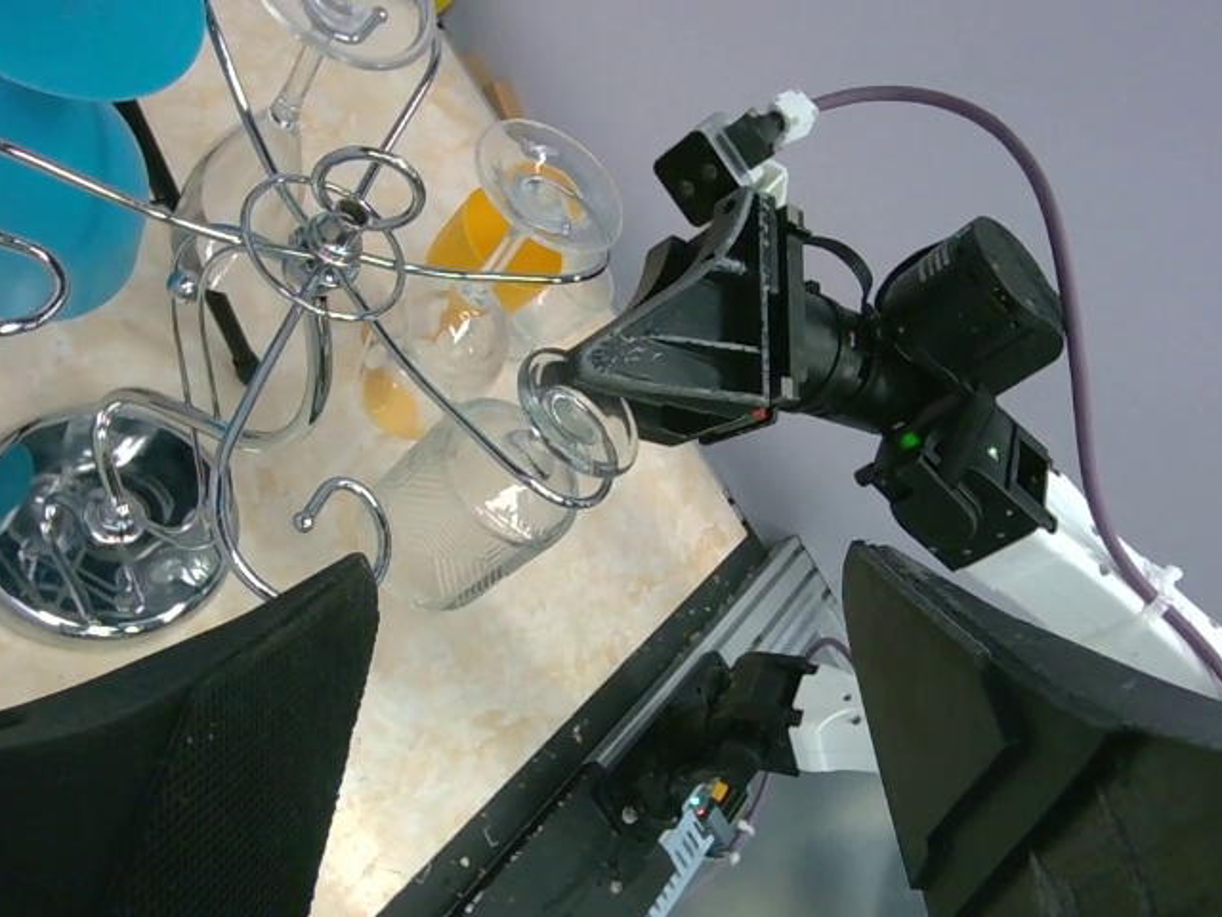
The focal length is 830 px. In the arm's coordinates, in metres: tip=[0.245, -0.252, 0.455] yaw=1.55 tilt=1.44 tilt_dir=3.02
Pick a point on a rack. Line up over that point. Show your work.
Rack: pixel (98, 574)
Where the gripper would land: (112, 816)
Offset right in the image ~ -0.047 m
Offset up in the image ~ 0.122 m
Image right, in the arm's axes = (cos(yaw), sin(yaw)) = (cos(1.55), sin(1.55)) = (0.021, 1.000)
Image up, in the arm's axes = (-sin(yaw), cos(yaw)) = (-1.000, 0.021)
Move = offset right * image right + offset up * image up = -0.047 * (0.021, 1.000) + 0.122 * (-1.000, 0.021) = (-0.123, -0.044) m
Target = tip + move = (0.245, -0.252) + (-0.123, -0.044) = (0.122, -0.296) m
Length of the move = sqrt((-0.123)**2 + (-0.044)**2) = 0.131 m
Lined up already (within 0.02 m)? 0.131 >= 0.02, so no
